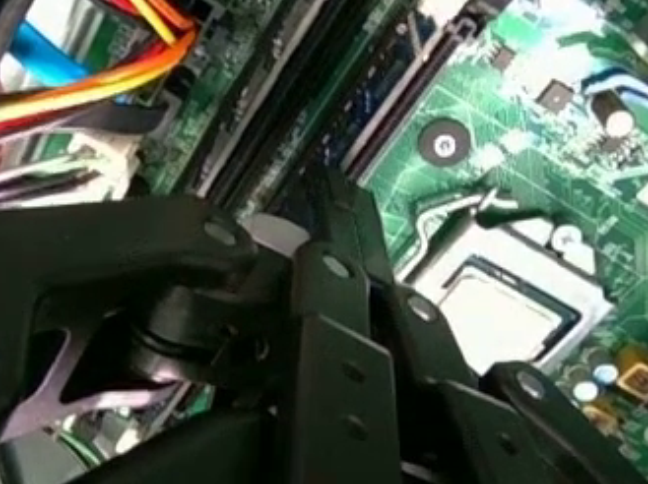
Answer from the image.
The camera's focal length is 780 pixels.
1. If I'm looking through this camera, how far away is the point at <180, 217>, in m? Leave out the unit.
0.116
2. If you measured straight from the point at <599, 233> to the point at <333, 260> with a ruler, what would you get, in m? Leave out the unit.
0.092
3. Estimate how far from the lens the point at <312, 429> is. Use m. Leave out the unit.
0.081
4. how far away is the point at <599, 233> from the camera in this shot
Use m. Leave out the unit.
0.194
